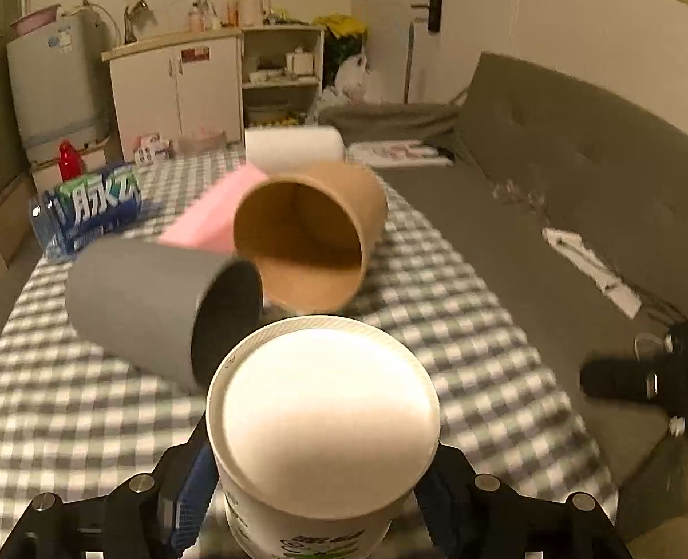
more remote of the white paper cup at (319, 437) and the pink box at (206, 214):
the pink box
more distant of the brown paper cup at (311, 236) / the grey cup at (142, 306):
the brown paper cup
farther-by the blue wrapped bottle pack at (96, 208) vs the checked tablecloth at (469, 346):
51 mm
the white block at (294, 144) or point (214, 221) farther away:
the white block at (294, 144)
